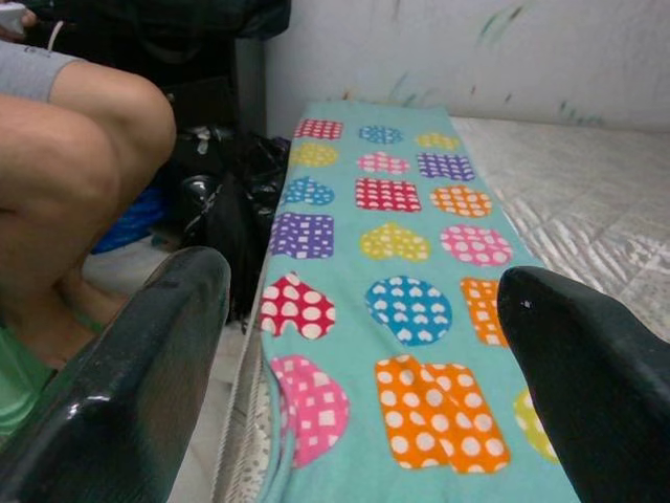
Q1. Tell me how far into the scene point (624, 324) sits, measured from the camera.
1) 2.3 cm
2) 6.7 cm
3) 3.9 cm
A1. 2)

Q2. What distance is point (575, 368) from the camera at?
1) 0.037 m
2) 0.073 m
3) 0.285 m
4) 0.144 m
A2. 2)

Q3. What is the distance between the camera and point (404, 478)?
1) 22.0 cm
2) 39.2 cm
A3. 2)

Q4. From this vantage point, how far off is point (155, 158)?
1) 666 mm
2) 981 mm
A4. 1)

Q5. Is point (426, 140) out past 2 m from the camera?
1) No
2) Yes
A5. 1)

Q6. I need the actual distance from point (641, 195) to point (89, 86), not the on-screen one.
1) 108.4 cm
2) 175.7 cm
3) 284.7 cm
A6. 1)

